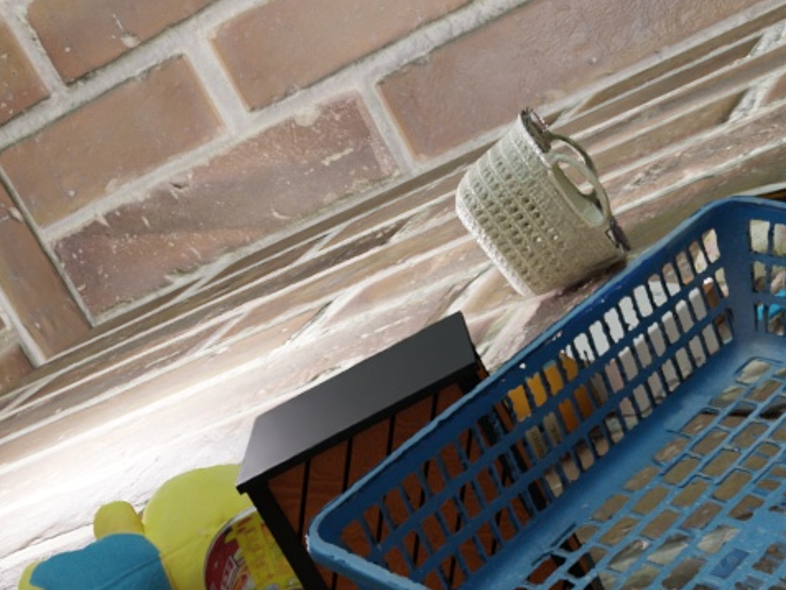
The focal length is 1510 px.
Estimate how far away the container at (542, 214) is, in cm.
165.9
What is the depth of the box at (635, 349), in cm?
117.7
